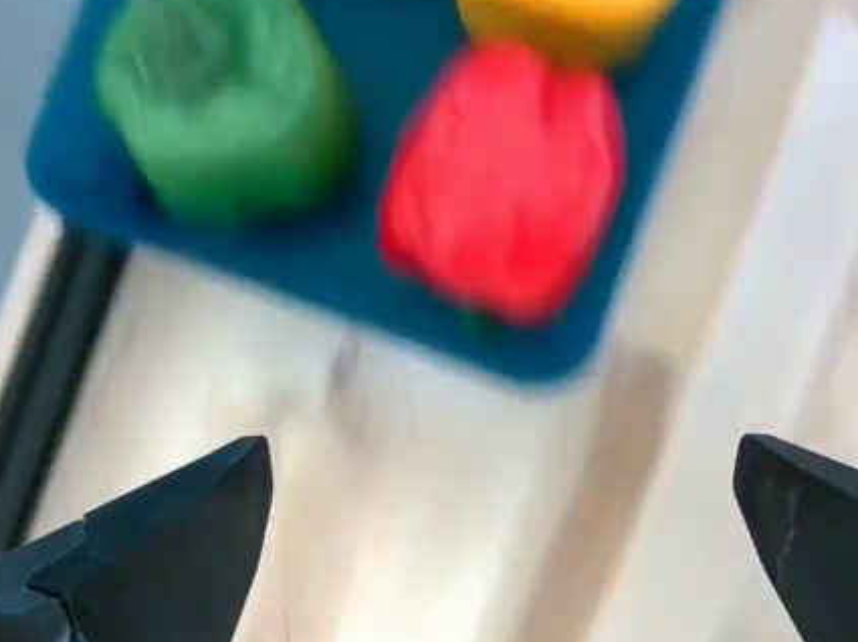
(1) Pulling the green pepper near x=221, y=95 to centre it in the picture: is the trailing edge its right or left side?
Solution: Left.
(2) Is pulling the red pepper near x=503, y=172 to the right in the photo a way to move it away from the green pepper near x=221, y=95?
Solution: Yes.
